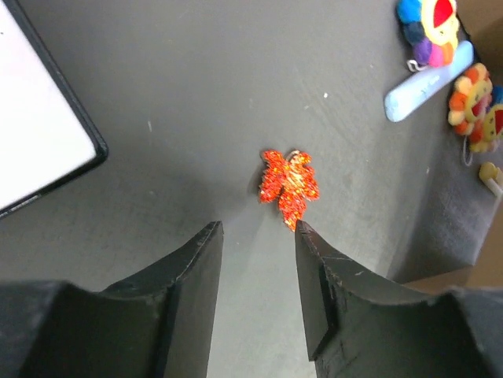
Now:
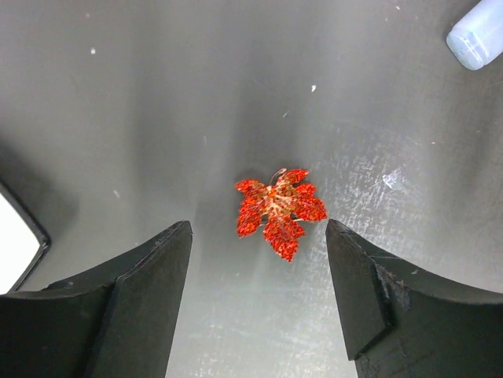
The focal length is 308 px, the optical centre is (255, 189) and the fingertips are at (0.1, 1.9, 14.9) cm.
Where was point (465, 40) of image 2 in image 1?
[393, 103]
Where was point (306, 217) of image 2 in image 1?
[308, 195]
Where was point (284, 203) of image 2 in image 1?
[296, 180]
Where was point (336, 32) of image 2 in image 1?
[344, 63]
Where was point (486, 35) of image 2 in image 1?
[403, 104]
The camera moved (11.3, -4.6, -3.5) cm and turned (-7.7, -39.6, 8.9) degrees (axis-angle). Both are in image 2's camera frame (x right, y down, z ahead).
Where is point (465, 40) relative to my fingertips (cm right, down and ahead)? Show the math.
Match in image 1: (393, 103)
Lens distortion: small
With the camera's turn undone = (393, 103) rotated by (7.7, 39.6, -8.9) degrees = (872, -144)
Shift in x = 872 - 465 = 407 px
Pixels from centre = 872 - 255 = 617 px
Depth = (focal length * move right - pixels from centre * move ahead) / shift = (308 * 11.3 - 617 * (-3.5)) / 407 = (3480.4 - (-2159.5)) / 407 = 5639.9 / 407 = 13.9 cm
Right of the camera = (x - centre x) * depth / focal length = (465 - 255) * 13.9 / 308 = 9.5 cm
Down from the camera = (y - centre y) * depth / focal length = (40 - 189) * 13.9 / 308 = -6.7 cm
Offset = (right, down, depth) - fingertips = (9.5, -6.7, 13.9) - (0.1, 1.9, 14.9) = (9.4, -8.6, -1.0) cm
Between the fingers? no
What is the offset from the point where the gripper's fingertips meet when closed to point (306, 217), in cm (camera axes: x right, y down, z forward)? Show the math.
Match in image 1: (308, 195)
Lens distortion: small
With the camera's turn undone = (308, 195) rotated by (7.7, 39.6, -8.9) degrees = (612, 108)
Shift in x = 612 - 306 = 306 px
Pixels from centre = 612 - 255 = 357 px
Depth = (focal length * move right - pixels from centre * move ahead) / shift = (308 * 11.3 - 357 * (-3.5)) / 306 = (3480.4 - (-1249.5)) / 306 = 4729.9 / 306 = 15.5 cm
Right of the camera = (x - centre x) * depth / focal length = (306 - 255) * 15.5 / 308 = 2.6 cm
Down from the camera = (y - centre y) * depth / focal length = (217 - 189) * 15.5 / 308 = 1.4 cm
Offset = (right, down, depth) - fingertips = (2.6, 1.4, 15.5) - (0.1, 1.9, 14.9) = (2.5, -0.5, 0.6) cm
Between the fingers? maybe
